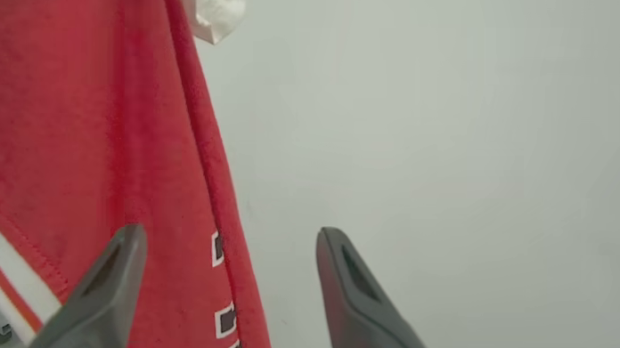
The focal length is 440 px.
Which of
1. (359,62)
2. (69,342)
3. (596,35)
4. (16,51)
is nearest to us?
(69,342)

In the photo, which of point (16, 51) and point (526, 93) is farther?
point (526, 93)

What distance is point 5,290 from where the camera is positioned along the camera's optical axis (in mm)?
113

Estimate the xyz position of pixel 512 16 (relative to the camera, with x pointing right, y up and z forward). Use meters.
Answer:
(0.200, 0.157, 0.481)

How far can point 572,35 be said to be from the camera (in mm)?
466

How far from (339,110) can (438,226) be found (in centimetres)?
18.7

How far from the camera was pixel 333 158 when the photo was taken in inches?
22.88

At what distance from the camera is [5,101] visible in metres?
0.104

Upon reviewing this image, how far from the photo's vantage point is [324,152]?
58.4 cm

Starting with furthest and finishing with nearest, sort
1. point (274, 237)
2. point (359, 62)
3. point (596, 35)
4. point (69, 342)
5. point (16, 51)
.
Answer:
point (274, 237) → point (359, 62) → point (596, 35) → point (16, 51) → point (69, 342)

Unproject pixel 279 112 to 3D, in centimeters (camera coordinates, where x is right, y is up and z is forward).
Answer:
(-4.4, 8.3, 59.5)

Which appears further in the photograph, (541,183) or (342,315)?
(541,183)

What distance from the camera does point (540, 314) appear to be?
0.530 metres

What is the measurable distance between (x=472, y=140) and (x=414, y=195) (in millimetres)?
90

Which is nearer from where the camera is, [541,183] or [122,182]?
[122,182]

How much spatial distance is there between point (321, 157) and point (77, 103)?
18.87 inches

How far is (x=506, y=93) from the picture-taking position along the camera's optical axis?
0.496 m

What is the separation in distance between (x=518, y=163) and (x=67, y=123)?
0.488 metres

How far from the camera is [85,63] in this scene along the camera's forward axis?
0.114 m

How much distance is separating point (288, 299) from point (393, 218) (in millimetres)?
213

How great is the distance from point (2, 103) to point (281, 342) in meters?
0.640

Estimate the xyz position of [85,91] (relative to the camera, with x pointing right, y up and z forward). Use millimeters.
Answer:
(-63, 24, 115)

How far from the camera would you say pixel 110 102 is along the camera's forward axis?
11.9cm
